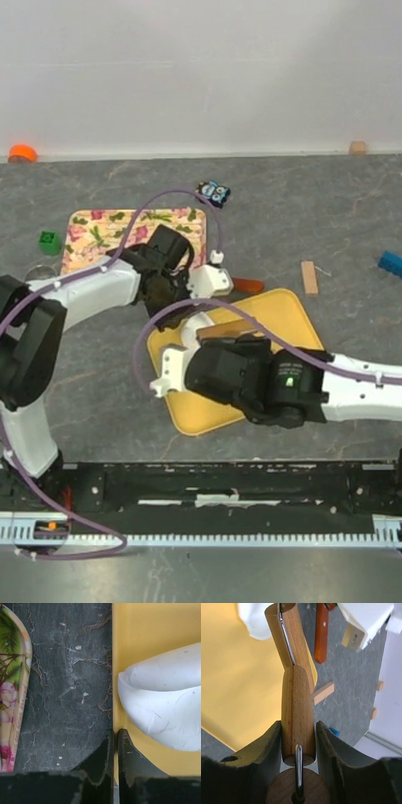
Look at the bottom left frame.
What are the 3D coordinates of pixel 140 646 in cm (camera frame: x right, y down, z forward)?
(2.5, -3.5, 12.7)

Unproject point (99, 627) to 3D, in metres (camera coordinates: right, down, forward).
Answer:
(0.000, -0.045, 0.125)

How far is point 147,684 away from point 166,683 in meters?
0.011

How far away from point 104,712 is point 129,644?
5.0cm

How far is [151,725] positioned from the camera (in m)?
0.122

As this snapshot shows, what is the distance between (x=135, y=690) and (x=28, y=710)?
8.1cm

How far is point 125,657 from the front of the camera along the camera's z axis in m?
0.130

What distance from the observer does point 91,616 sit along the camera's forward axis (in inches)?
4.86

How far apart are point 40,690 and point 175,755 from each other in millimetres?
111

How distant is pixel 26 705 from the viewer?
15.4 centimetres

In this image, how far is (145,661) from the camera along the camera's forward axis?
11.5cm

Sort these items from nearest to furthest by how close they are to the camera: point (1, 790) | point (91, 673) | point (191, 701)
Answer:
1. point (1, 790)
2. point (191, 701)
3. point (91, 673)

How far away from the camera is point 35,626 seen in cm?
13.0

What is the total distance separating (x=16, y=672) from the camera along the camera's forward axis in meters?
0.141

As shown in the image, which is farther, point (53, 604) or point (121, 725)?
point (121, 725)

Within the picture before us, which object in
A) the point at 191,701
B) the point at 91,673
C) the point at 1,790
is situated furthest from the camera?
the point at 91,673

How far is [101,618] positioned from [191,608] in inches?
2.07

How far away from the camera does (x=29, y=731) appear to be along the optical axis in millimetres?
163

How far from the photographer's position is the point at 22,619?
0.129m

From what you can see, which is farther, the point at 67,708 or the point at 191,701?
the point at 67,708

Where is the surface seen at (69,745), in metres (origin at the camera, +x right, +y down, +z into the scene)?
(-0.024, 0.033, 0.165)

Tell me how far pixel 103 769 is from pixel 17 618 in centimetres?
8.8

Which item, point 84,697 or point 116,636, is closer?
point 116,636
